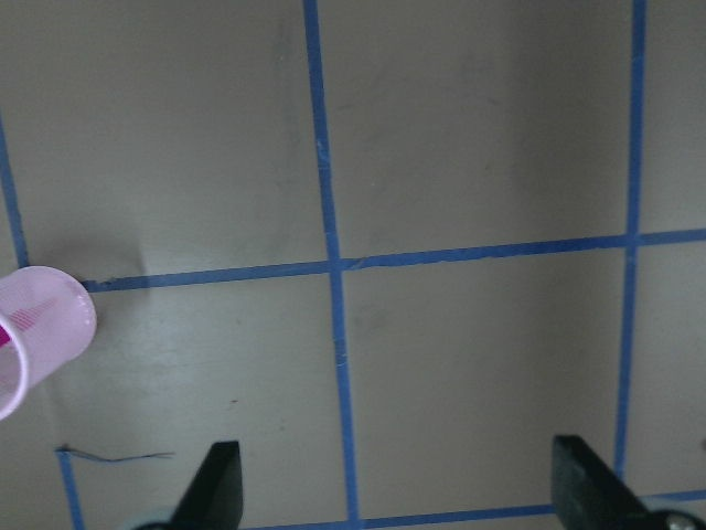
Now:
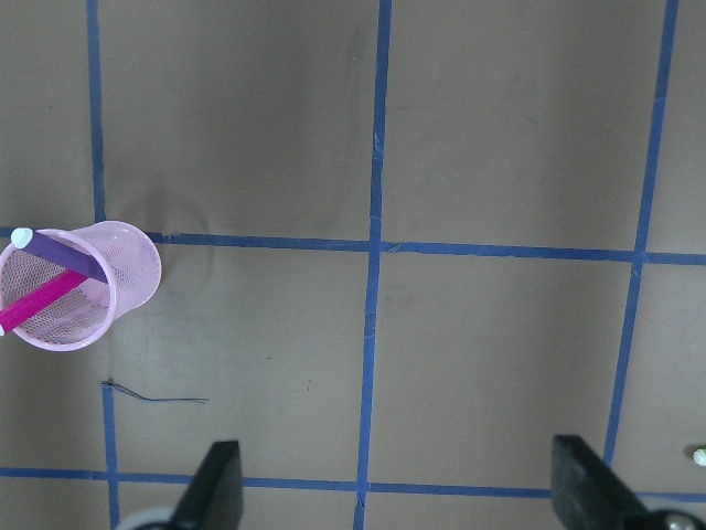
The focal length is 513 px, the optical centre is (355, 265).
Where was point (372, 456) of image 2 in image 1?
[362, 491]
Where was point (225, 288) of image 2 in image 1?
[174, 332]
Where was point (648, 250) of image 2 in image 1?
[641, 231]
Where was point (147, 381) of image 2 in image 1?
[104, 442]
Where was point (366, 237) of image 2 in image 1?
[324, 257]
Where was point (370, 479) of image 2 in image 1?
[362, 516]
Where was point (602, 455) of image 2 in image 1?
[611, 459]
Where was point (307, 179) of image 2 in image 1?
[247, 200]
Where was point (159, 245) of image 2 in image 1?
[92, 292]
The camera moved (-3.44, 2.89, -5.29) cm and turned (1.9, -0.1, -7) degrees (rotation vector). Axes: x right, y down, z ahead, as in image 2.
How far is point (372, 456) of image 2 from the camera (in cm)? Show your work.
In image 1: (362, 491)
Lens distortion: small
Without the rotation = (362, 491) rotated by (-1.9, 0.1, 7) degrees = (334, 511)
Disparity in y = 511 - 456 = 55 px
Pixels from centre = 511 - 265 = 246 px
Depth = (focal length * move down - pixels from centre * move ahead) / disparity = (513 * 2.89 - 246 * (-5.29)) / 55 = (1482.57 - (-1301.34)) / 55 = 2783.91 / 55 = 50.6 cm
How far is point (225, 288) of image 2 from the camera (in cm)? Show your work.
In image 1: (174, 332)
Lens distortion: small
Without the rotation = (174, 332) rotated by (-1.9, 0.1, 7) degrees = (166, 327)
Disparity in x = 166 - 225 = -59 px
Pixels from centre = 166 - 355 = -189 px
Depth = (focal length * move right - pixels from centre * move ahead) / disparity = (513 * (-3.44) - (-189) * (-5.29)) / (-59) = (-1764.72 - 999.81) / (-59) = -2764.53 / (-59) = 46.9 cm
